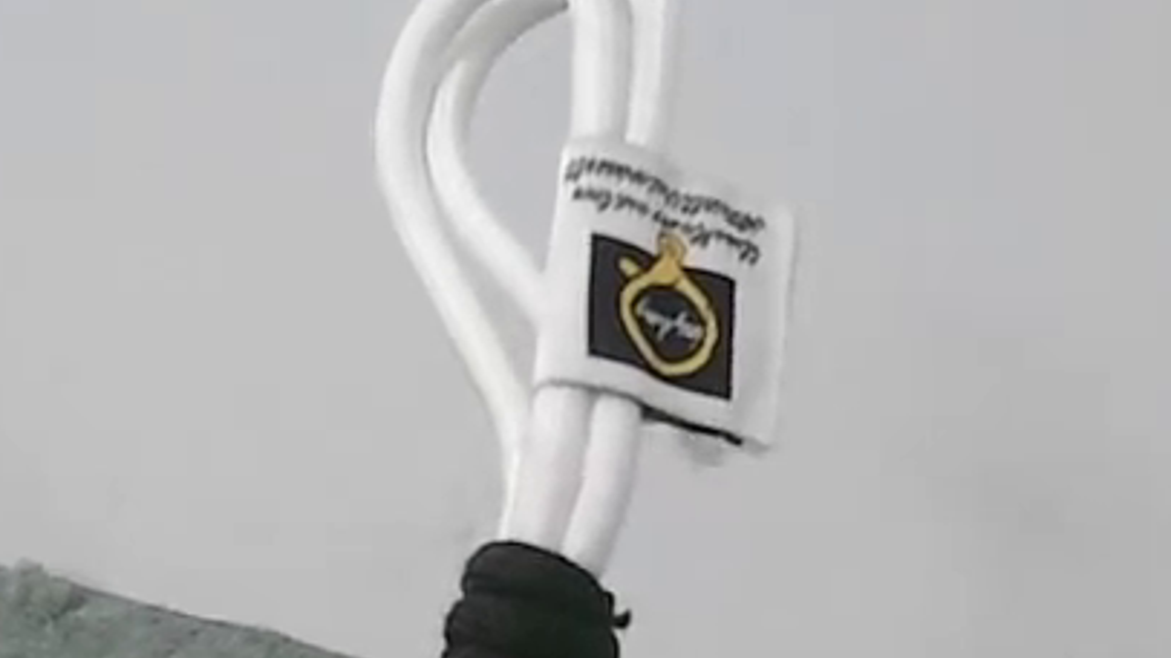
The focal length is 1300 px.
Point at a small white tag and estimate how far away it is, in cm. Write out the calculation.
Pixel: (667, 261)
Endpoints: (652, 415), (685, 175)
Span in pixels = √((685 − 652)² + (415 − 175)²) = 242 px
Actual span ≈ 2.5 cm
Distance from the camera = focal length × actual span ÷ span in pixels = 1300 × 2.5 ÷ 242 = 13.4 cm
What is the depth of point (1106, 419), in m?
0.389
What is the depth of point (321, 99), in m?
0.412
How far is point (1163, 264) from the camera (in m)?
0.362
